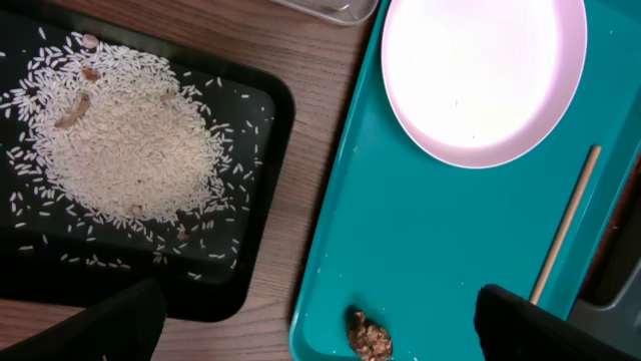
[request] How far to go forward till I'm level with the plate @ x=484, y=58? Use cm. Roughly is fine.
[reply] 23 cm
[request] What side-to-side motion aligns the claw with the brown scrap @ x=63, y=123? Use cm. Roughly is fine.
[reply] 18 cm to the left
[request] What is the up/down distance the TCP must travel in the tool frame to align with the plate @ x=484, y=58? Use cm. Roughly is fine.
[reply] 4 cm up
[request] How far should I advance the hand so its fingertips are level with the brown scrap @ x=63, y=123? Use cm. Roughly is fine.
[reply] 15 cm
[request] How far sideways must you move the gripper to be aligned with the plate @ x=484, y=58? Use cm. Roughly is fine.
[reply] 14 cm to the right
